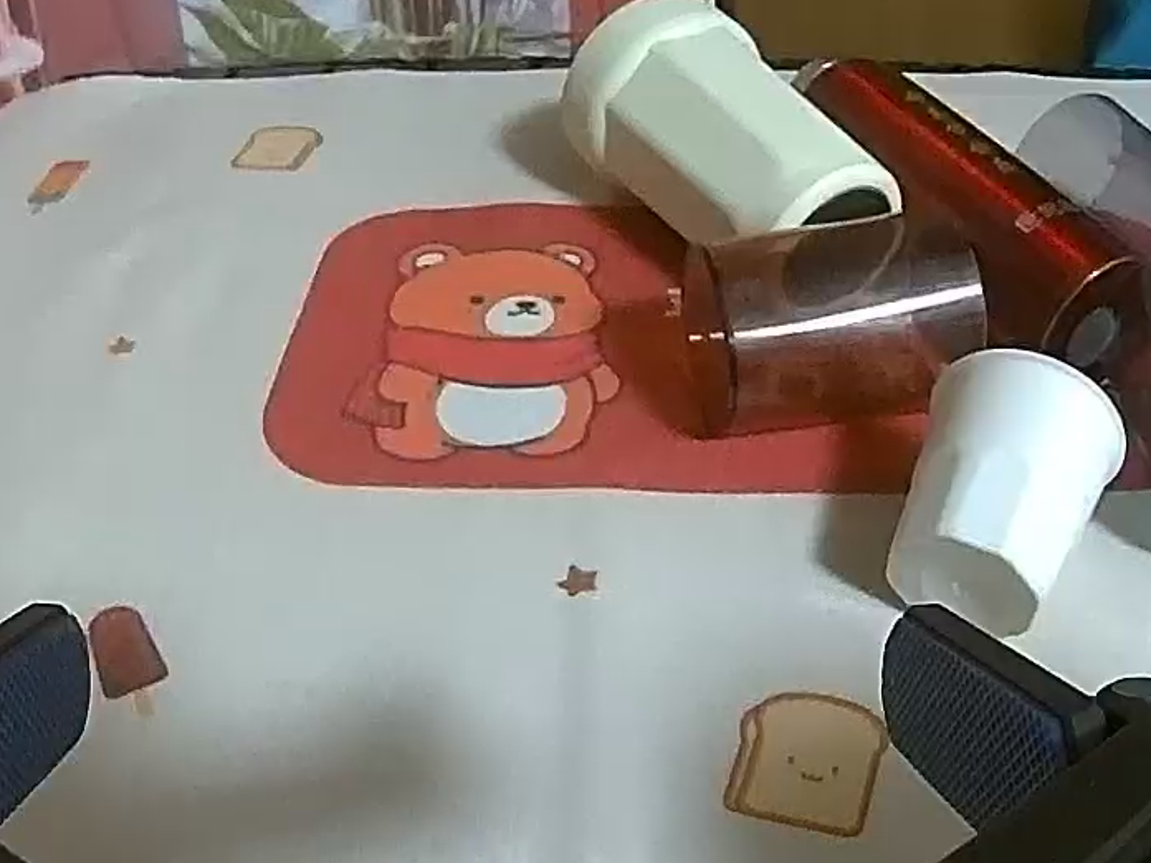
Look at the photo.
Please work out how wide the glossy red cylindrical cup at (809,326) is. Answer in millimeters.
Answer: 65 millimeters
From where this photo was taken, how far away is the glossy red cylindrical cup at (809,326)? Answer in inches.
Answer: 15.3 inches
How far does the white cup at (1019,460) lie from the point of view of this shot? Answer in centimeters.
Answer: 32.2 centimeters
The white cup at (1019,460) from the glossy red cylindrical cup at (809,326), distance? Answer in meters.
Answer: 0.088 meters
